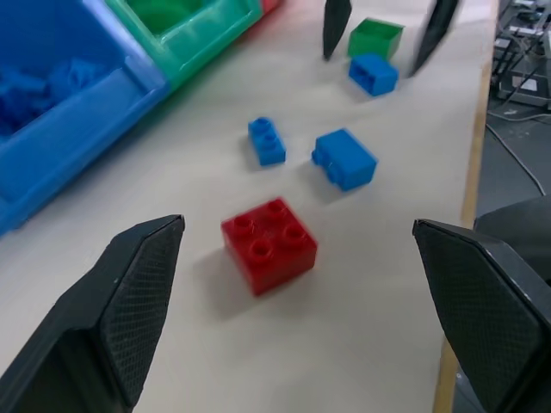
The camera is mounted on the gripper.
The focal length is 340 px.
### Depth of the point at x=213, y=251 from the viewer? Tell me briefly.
162 millimeters.

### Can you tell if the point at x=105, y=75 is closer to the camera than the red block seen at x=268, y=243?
No

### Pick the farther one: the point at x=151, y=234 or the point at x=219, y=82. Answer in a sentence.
It would be the point at x=219, y=82.

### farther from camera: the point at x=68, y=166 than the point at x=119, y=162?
No

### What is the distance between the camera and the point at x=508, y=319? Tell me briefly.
Somewhere near 64 millimeters.

